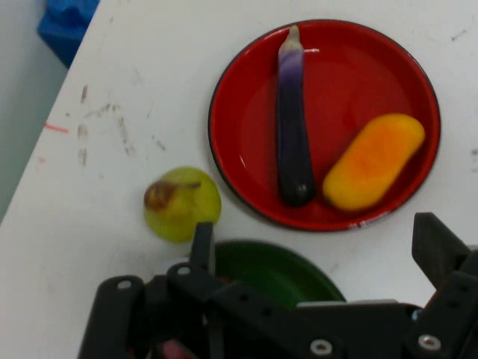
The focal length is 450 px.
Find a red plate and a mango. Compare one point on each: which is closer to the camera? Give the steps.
Red plate: pixel (359, 45), depth: about 51.9 cm
Mango: pixel (373, 161), depth: about 43.8 cm
Depths: 43.8 < 51.9
Closer: mango
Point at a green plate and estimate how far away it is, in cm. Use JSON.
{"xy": [276, 274], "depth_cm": 45.0}
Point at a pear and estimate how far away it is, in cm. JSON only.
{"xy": [181, 203], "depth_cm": 41.5}
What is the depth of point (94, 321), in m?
0.112
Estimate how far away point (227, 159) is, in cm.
49.3
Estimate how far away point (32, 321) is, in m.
0.480
